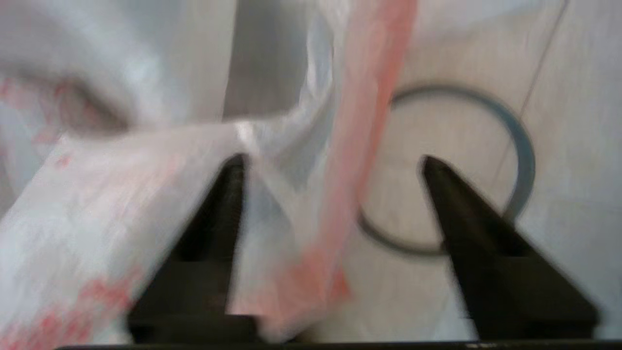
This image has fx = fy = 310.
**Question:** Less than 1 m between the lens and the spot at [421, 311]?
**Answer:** Yes

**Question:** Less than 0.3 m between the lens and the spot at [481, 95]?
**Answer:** No

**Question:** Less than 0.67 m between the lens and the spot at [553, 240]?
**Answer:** Yes

